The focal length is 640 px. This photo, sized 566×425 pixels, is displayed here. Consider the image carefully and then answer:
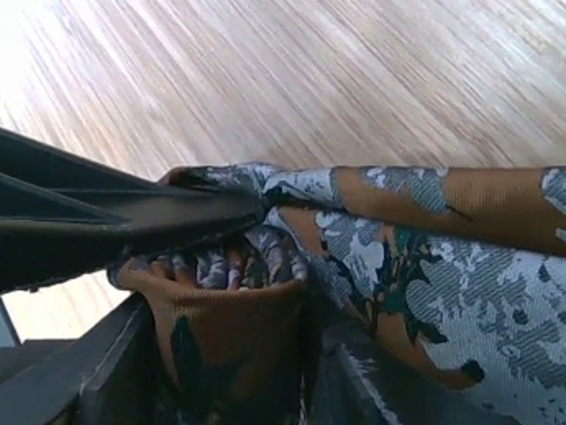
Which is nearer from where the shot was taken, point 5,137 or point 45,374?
point 45,374

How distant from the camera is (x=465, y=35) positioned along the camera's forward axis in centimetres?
11.4

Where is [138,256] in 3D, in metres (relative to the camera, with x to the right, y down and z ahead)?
(-0.030, 0.009, 0.131)

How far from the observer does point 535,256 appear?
0.09m

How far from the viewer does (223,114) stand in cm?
17.1

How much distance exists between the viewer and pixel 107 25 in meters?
0.21

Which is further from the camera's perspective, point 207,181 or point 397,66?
point 207,181

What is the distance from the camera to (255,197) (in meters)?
0.15

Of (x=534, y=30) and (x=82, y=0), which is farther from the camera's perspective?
(x=82, y=0)

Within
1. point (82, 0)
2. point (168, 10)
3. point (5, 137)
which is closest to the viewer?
point (5, 137)

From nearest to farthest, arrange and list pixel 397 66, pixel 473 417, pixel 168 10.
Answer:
pixel 473 417
pixel 397 66
pixel 168 10

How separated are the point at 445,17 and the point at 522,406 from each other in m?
0.07

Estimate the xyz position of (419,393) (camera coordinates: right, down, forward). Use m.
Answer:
(0.019, 0.025, 0.089)

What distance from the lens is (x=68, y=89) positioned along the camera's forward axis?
24.5 cm

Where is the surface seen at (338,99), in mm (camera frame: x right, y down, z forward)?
(12, -24, 139)

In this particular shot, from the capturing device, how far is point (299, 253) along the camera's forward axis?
137 millimetres

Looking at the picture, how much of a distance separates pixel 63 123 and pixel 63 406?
196mm

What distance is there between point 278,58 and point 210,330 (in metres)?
0.07

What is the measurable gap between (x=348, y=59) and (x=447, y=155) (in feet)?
0.10

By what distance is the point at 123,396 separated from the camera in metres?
0.10

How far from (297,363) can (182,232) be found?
3.6 cm

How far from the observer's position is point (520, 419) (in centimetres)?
9.8

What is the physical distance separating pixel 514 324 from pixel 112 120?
163 mm
